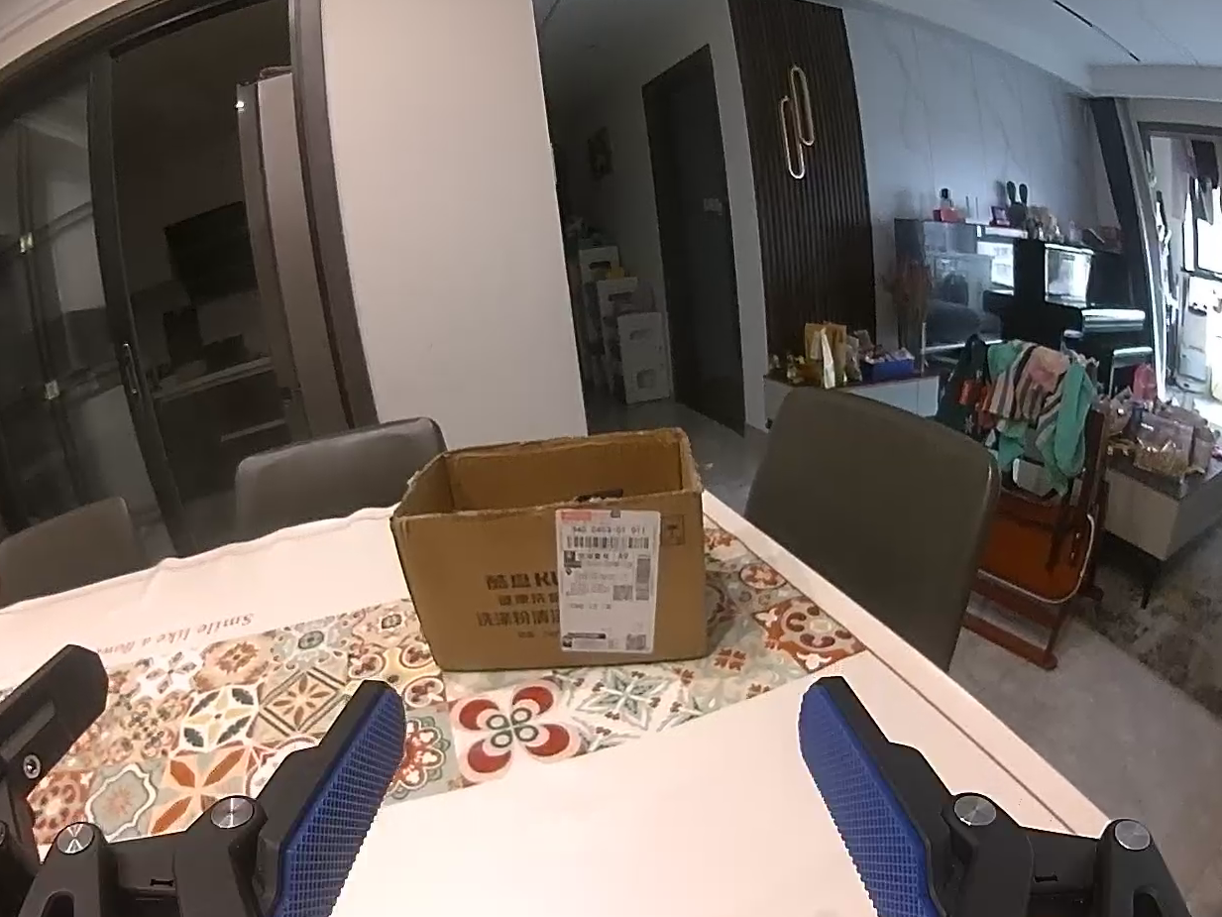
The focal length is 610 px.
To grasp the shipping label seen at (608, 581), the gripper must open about 7 cm.
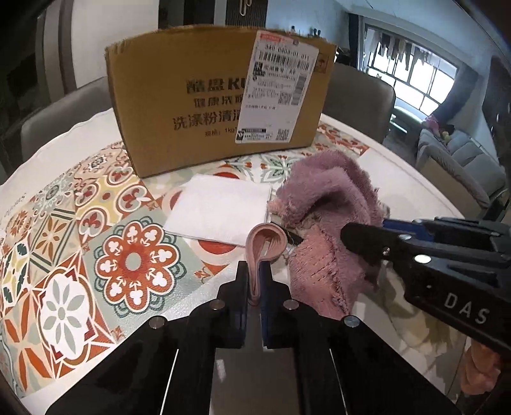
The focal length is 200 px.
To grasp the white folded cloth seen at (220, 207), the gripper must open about 8 cm.
